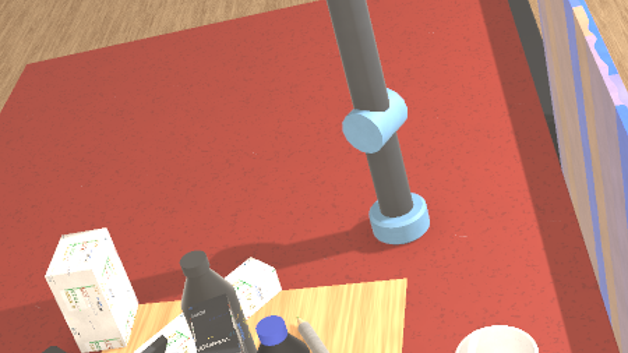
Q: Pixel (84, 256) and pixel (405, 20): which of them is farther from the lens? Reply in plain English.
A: The more distant is pixel (405, 20).
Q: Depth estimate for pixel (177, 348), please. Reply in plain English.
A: 1.22 m.
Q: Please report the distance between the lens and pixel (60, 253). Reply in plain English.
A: About 1.28 m.
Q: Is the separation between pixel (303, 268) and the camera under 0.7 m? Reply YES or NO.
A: NO.
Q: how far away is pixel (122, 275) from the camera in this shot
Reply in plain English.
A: About 1.33 m.
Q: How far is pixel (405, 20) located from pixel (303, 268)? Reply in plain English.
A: About 0.68 m.
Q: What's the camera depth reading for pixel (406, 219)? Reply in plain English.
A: I'd estimate 1.33 m.
